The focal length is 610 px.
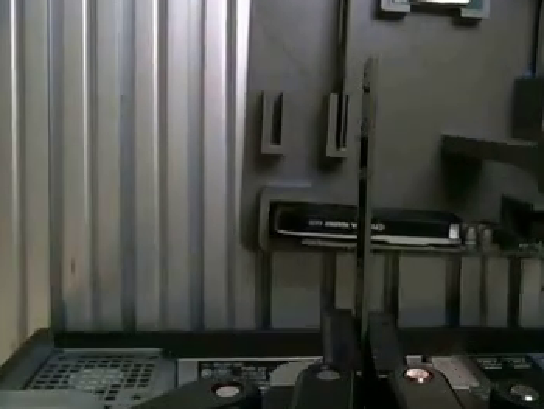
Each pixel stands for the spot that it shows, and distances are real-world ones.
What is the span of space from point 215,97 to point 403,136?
113mm

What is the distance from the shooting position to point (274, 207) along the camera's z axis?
31.4 centimetres

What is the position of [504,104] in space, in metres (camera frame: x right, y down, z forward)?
(0.140, -0.060, 0.357)

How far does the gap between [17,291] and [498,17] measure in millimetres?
324

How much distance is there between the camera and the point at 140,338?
1.208 ft

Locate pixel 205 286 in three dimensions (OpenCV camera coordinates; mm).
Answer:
(-39, 48, 372)

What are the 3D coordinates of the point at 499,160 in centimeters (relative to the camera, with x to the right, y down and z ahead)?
(10.5, -2.0, 27.6)

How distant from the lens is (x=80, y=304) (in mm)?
369

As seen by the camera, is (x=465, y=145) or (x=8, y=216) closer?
(x=465, y=145)

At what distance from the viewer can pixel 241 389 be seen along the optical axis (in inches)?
4.17

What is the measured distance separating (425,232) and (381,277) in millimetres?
96

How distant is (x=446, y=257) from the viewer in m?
0.379

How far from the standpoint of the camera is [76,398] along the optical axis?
0.240 m

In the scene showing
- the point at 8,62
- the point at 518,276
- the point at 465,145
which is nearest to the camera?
the point at 465,145

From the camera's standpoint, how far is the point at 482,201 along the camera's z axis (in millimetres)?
364

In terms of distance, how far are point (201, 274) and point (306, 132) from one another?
0.105 m

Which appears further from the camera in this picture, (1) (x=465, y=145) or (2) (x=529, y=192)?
(2) (x=529, y=192)

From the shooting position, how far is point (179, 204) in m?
0.365

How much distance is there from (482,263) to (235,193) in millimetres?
160

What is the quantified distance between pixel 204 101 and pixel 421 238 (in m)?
0.151

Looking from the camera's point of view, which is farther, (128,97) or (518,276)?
(518,276)

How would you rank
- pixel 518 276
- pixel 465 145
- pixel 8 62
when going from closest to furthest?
pixel 465 145
pixel 8 62
pixel 518 276

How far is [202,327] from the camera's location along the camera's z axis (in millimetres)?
374
